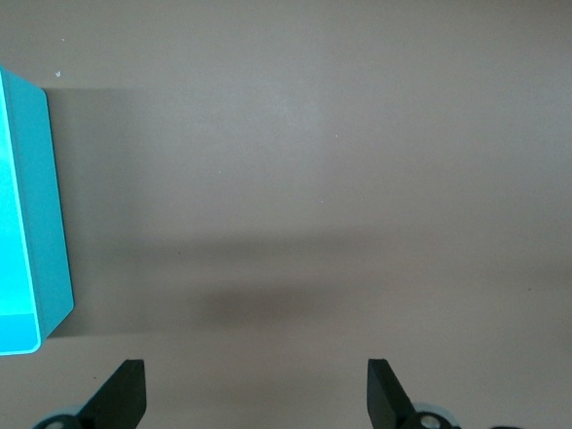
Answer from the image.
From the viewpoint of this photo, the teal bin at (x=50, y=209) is 47.6 centimetres away.
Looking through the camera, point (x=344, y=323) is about 57.3 centimetres away.
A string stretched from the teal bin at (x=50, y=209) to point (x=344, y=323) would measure 43.9 centimetres.
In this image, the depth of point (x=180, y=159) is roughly 51.7 centimetres.
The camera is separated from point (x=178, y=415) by 57.6 centimetres.
